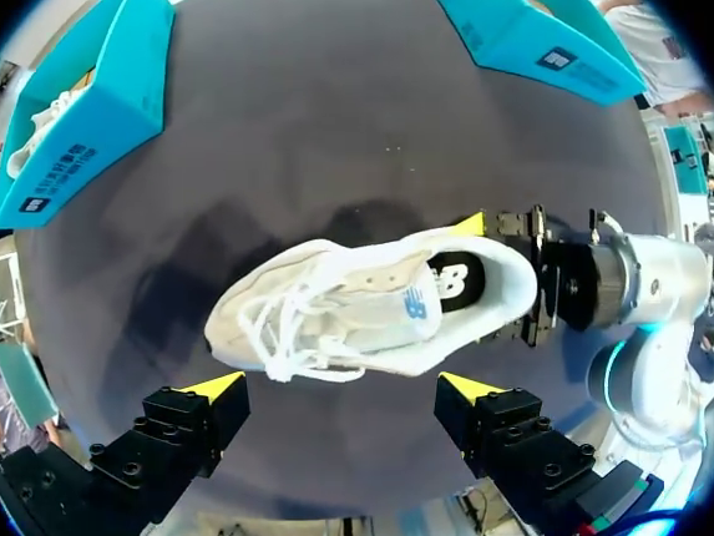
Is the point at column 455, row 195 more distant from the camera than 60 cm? nope
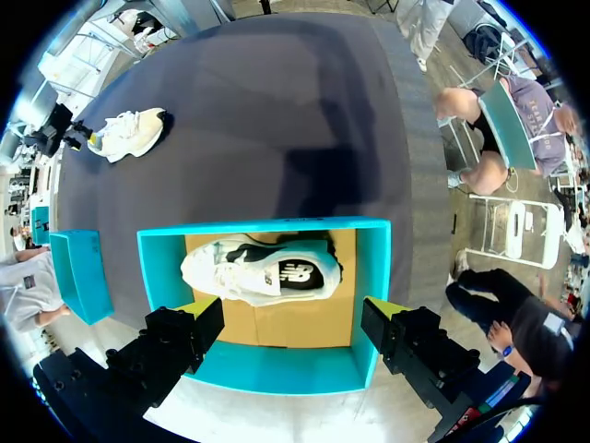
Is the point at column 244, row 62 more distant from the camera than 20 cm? yep
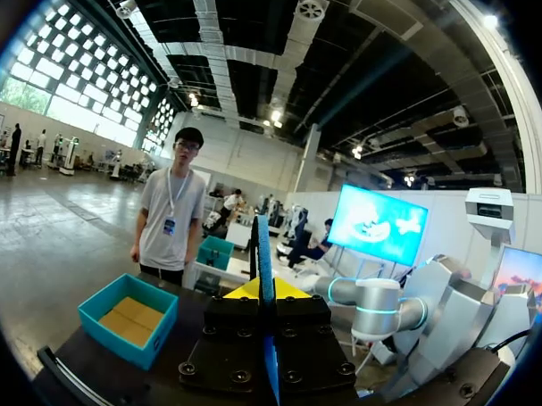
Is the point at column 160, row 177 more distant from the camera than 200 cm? nope
